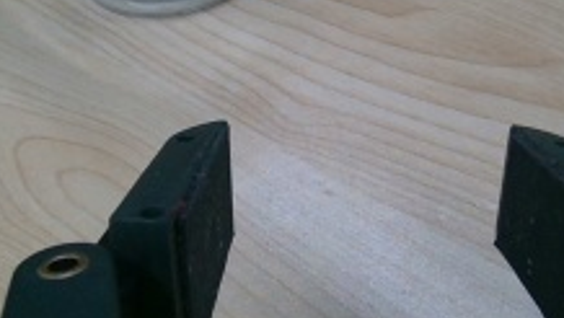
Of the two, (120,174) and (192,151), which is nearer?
(192,151)

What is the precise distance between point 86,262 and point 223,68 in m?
0.134

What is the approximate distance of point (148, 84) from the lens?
195 mm

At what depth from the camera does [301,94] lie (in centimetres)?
18.5

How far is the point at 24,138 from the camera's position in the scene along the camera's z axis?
0.184 meters

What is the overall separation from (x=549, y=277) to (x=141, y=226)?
60mm

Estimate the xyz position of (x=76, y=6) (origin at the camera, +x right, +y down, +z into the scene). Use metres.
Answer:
(-0.080, -0.060, 0.226)

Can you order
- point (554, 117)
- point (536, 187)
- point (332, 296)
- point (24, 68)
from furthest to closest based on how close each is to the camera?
1. point (24, 68)
2. point (554, 117)
3. point (332, 296)
4. point (536, 187)

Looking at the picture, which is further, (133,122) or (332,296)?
(133,122)

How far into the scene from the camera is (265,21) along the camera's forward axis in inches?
8.26

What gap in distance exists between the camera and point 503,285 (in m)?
0.138

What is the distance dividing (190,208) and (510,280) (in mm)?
96

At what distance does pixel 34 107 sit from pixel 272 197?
9.0 cm

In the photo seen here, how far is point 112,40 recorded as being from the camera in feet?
0.692

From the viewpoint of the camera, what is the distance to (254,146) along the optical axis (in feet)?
0.568

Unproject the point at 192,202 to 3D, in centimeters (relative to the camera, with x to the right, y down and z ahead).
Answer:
(-1.2, 0.6, 7.8)

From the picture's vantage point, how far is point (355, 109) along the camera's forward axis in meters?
0.178

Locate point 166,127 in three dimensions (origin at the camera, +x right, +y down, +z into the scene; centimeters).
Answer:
(-3.6, -1.0, 18.1)

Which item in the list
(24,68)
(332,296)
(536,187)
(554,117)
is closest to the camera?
(536,187)

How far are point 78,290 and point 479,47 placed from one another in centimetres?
16.5

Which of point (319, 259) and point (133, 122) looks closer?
point (319, 259)

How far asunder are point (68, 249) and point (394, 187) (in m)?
0.105

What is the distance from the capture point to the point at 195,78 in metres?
0.194
